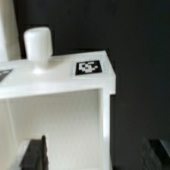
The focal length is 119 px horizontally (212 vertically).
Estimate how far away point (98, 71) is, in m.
0.087
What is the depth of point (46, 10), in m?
0.157
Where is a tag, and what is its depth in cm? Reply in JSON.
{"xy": [89, 67], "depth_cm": 9.3}
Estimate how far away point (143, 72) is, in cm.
17.6
